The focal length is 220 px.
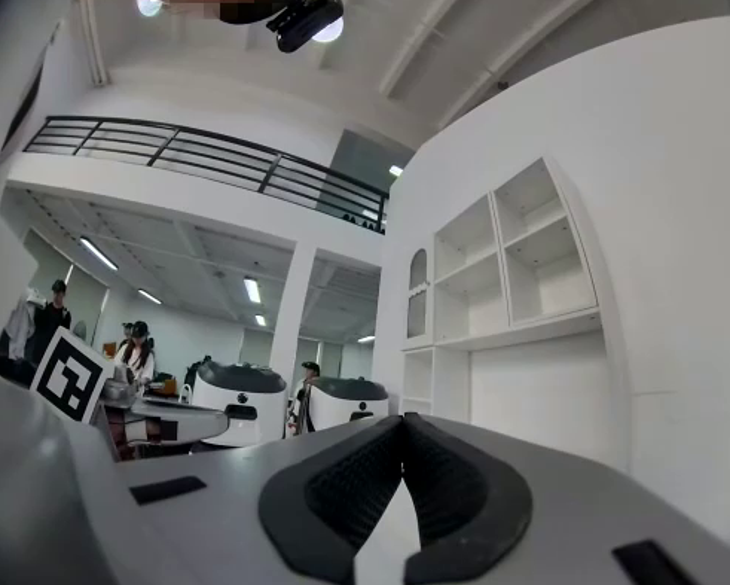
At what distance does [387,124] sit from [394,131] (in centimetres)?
20.6

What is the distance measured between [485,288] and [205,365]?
1547 millimetres

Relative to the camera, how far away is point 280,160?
2668mm

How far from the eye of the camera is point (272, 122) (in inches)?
118.08

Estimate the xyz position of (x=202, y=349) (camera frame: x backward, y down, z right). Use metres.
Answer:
(-5.827, 1.538, -4.690)

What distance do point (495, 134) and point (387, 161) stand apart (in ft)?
11.413

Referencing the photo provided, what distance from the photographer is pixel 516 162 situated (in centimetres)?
99.0

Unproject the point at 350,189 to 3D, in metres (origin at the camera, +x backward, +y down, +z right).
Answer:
(-2.923, -1.378, -0.226)

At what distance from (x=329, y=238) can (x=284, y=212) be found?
0.556 meters

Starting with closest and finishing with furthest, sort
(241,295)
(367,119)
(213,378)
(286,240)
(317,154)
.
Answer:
(213,378), (286,240), (317,154), (367,119), (241,295)

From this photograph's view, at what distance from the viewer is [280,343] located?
1.960 m

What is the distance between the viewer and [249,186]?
2544 mm

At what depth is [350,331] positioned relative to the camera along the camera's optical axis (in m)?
6.219

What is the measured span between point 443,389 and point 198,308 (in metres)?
6.922

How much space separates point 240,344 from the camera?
624.8cm

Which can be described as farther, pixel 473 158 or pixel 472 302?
pixel 473 158

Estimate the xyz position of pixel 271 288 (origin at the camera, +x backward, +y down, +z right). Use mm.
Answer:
(-3924, -85, -1653)

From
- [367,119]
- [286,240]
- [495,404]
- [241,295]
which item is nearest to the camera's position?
[495,404]

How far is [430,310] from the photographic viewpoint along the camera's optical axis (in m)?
1.038

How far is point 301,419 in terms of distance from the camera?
1.408 m

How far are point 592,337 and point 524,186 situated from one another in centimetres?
65.5

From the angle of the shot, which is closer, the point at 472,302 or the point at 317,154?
the point at 472,302
